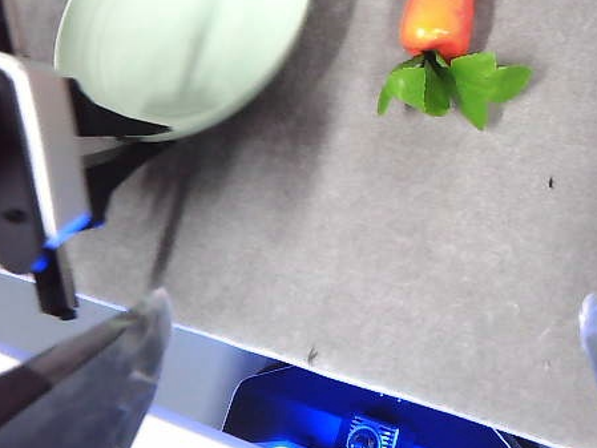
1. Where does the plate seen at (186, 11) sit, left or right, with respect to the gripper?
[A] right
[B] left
B
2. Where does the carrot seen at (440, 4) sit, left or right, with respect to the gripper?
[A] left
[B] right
B
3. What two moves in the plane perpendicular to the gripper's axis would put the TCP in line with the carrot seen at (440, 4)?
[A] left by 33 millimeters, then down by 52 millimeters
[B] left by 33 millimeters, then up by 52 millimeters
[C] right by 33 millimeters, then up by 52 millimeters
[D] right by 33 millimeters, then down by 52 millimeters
C
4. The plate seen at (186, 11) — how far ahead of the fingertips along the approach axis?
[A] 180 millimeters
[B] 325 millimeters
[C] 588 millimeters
B
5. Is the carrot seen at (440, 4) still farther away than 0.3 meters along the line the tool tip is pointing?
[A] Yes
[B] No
B
